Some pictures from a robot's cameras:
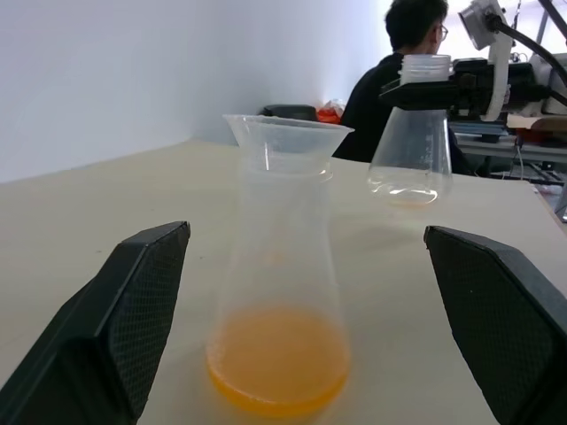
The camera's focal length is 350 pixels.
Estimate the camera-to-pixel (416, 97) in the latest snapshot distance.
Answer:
It's roughly 0.321 m from the lens.
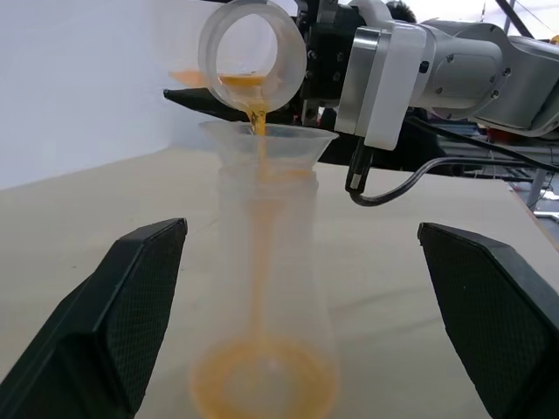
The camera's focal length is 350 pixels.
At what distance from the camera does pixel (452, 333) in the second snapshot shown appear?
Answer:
0.081 m, roughly.
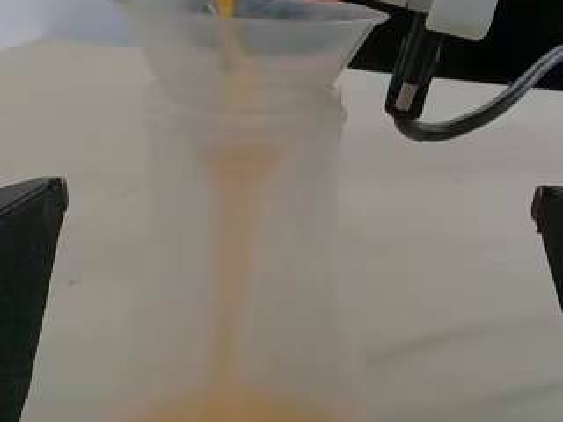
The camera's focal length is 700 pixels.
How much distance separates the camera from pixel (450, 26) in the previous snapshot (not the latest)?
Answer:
Looks like 0.196 m.
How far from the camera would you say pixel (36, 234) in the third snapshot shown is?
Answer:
I'd estimate 0.088 m.
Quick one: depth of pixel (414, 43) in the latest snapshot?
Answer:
That's 0.184 m.
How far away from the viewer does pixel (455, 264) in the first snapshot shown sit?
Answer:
Its depth is about 0.085 m.
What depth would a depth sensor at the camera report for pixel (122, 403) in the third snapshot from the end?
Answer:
About 0.064 m from the camera.
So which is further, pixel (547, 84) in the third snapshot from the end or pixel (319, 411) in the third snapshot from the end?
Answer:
Pixel (547, 84) in the third snapshot from the end sits farther back.
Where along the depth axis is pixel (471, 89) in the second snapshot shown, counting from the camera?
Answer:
It's about 0.201 m away.
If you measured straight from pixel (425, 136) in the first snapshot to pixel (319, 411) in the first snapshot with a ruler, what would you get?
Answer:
Roughly 0.273 m in a straight line.
